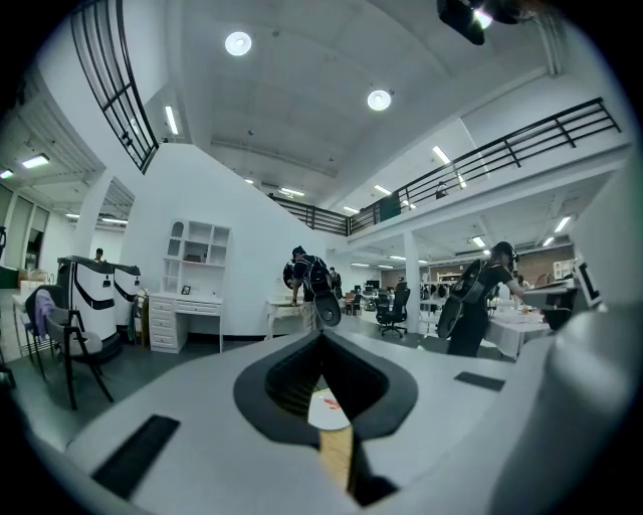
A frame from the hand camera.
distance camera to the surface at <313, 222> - 510.1 centimeters
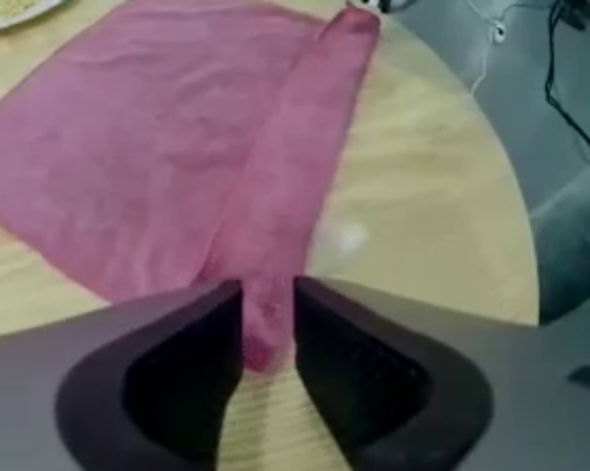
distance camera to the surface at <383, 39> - 24.8 centimeters
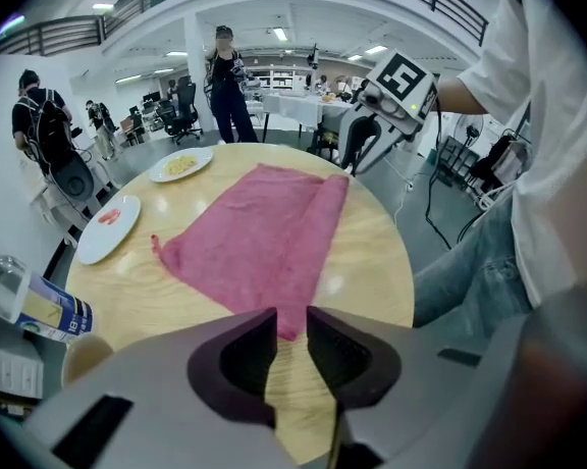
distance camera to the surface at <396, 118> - 17.1 centimeters
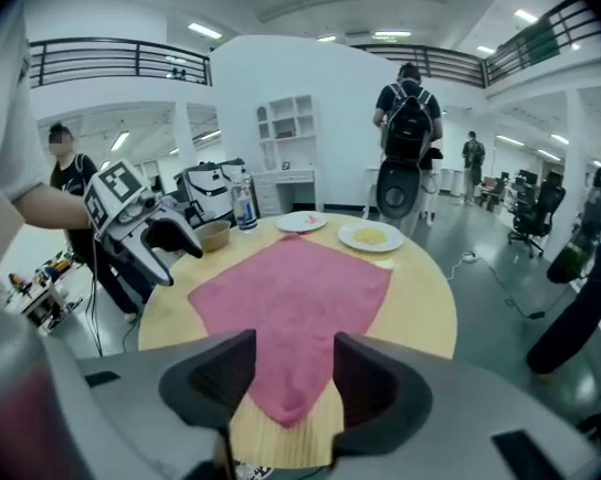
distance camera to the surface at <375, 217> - 245.1 centimeters
